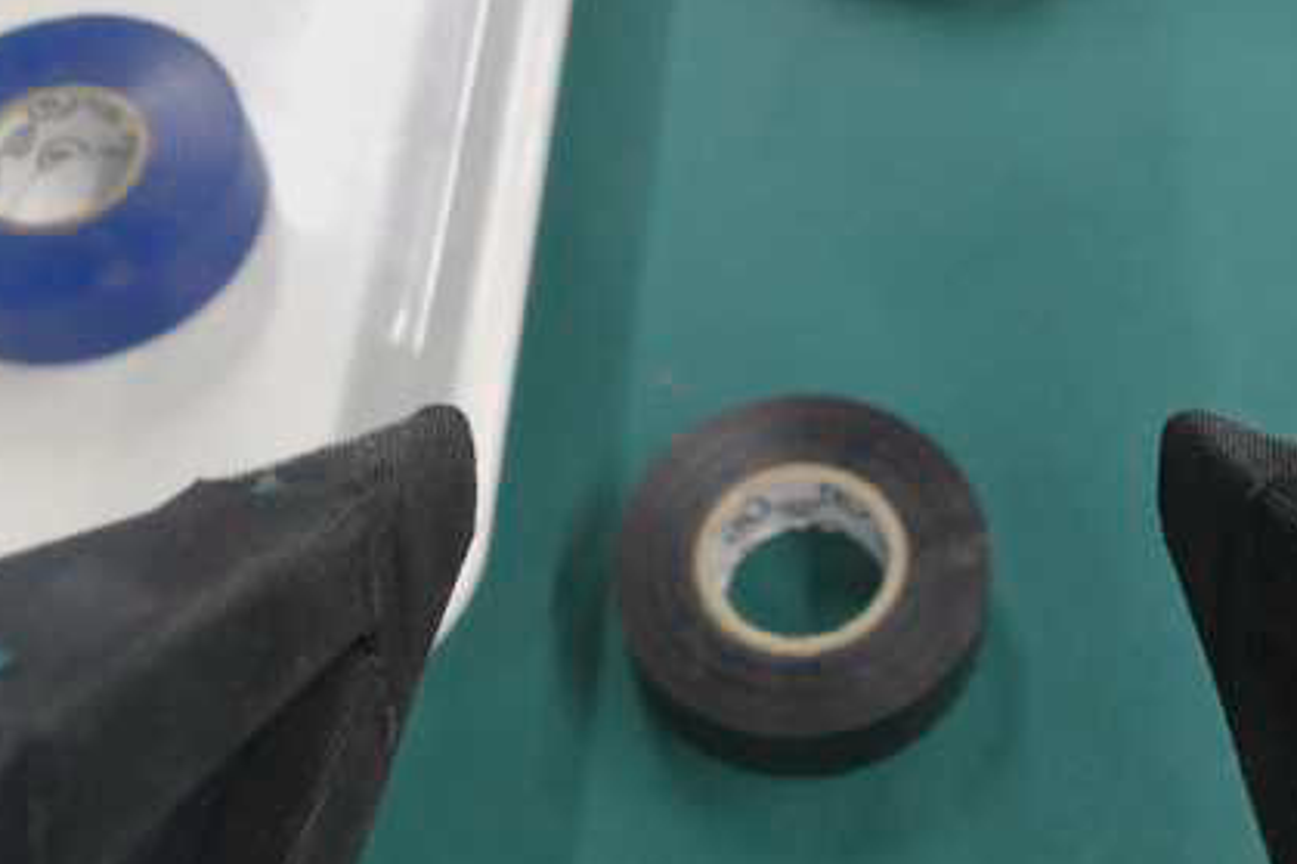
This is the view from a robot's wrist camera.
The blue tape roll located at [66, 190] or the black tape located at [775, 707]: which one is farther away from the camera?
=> The blue tape roll.
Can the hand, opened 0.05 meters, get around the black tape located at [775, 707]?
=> No.
